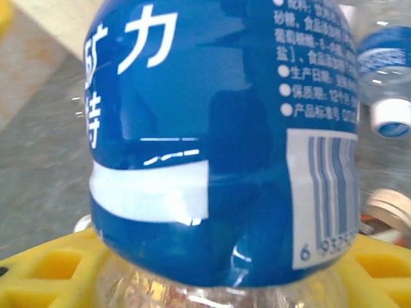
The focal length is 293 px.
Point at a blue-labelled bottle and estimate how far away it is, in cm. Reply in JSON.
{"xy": [203, 129], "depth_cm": 5.5}
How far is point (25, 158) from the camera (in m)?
0.466
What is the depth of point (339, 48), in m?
0.068
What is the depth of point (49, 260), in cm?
7.0
